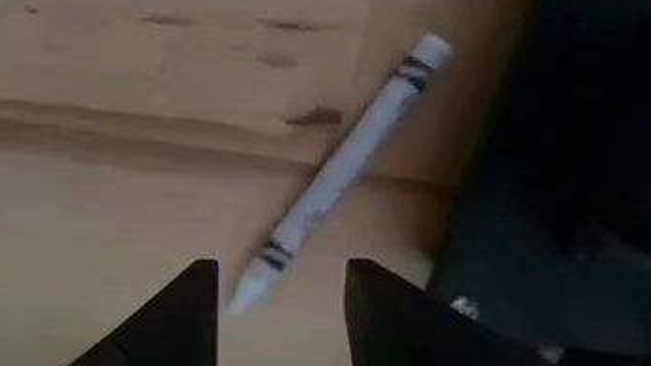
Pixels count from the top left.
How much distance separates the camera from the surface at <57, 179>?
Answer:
About 145 mm.
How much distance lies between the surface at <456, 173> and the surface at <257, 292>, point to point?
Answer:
About 66 mm.
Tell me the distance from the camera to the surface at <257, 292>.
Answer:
About 177 mm.
